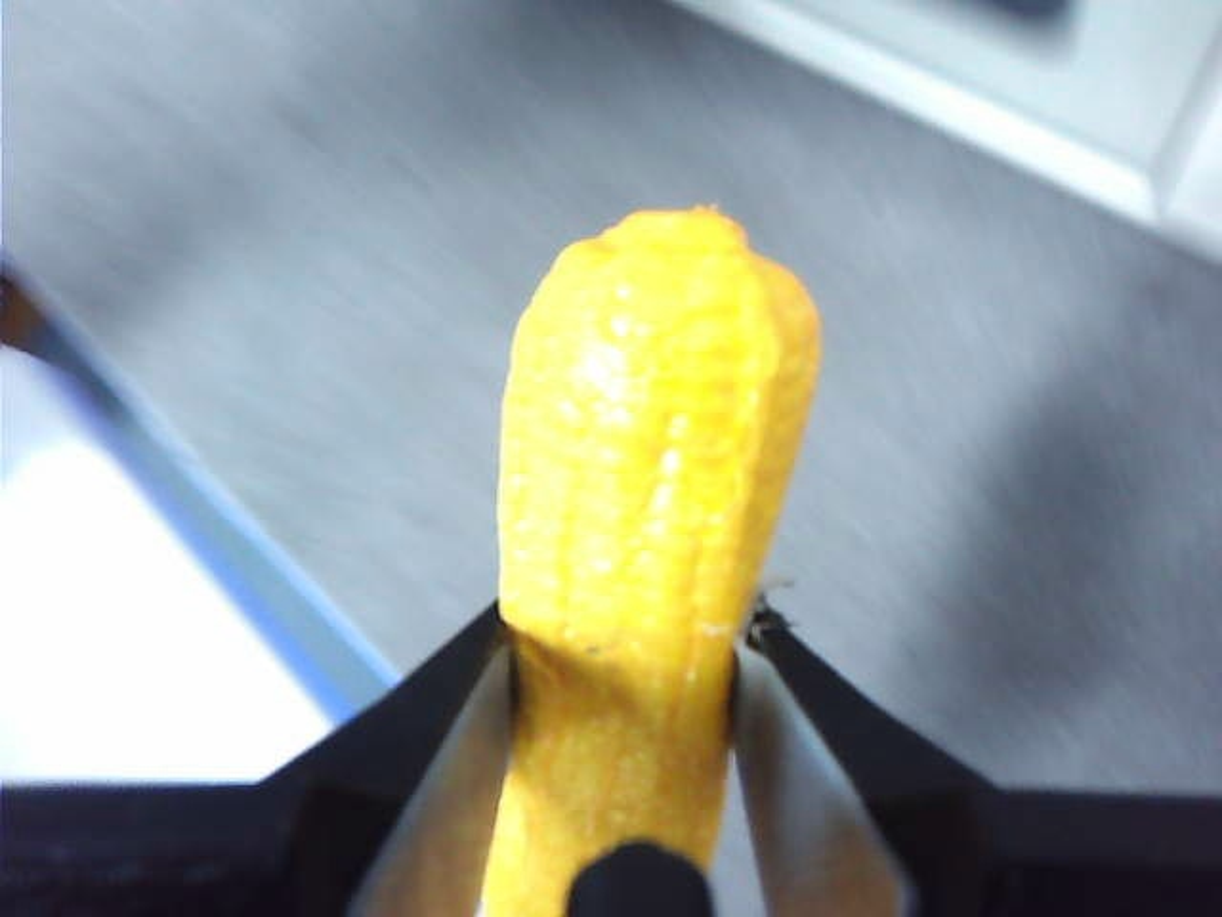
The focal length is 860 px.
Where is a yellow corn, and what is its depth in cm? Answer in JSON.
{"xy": [659, 390], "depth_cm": 9.6}
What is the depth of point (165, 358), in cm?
37.1
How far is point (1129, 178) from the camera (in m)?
0.238
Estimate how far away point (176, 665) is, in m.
0.339
